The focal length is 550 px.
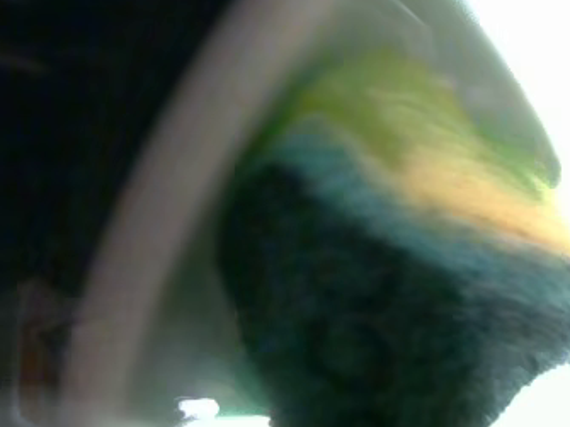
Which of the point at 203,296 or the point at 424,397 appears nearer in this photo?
the point at 424,397

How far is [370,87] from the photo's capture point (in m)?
0.085

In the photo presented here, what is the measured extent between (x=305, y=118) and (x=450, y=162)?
23mm

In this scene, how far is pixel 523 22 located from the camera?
0.087 metres

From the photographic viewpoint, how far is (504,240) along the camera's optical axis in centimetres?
8.0

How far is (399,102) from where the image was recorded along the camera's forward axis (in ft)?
0.280

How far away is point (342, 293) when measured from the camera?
0.079m

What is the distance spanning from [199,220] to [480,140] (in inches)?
1.91

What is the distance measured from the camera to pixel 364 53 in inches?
3.29

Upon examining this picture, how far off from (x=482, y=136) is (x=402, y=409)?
0.048m

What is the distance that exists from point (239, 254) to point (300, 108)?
0.080 feet

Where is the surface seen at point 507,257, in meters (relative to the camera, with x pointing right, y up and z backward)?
(0.033, -0.007, -0.079)

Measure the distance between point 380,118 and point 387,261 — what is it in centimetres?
2.2

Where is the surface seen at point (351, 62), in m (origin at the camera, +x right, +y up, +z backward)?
(0.010, 0.023, -0.084)

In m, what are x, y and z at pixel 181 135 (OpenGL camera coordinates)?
(-0.014, 0.011, -0.081)

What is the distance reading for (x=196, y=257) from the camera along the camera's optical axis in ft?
0.302

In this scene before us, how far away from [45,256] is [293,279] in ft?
0.119

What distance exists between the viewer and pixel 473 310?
0.077 meters

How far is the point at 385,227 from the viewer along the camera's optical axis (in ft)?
0.261
